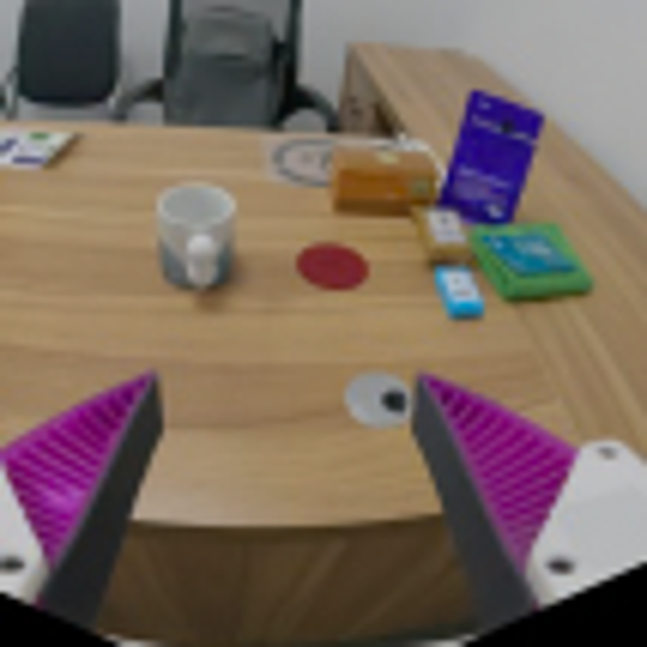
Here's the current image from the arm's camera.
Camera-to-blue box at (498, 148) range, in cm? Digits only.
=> 72.4
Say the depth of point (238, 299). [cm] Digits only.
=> 61.1
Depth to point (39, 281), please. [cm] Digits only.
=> 56.9
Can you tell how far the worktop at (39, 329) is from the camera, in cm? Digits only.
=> 51.9
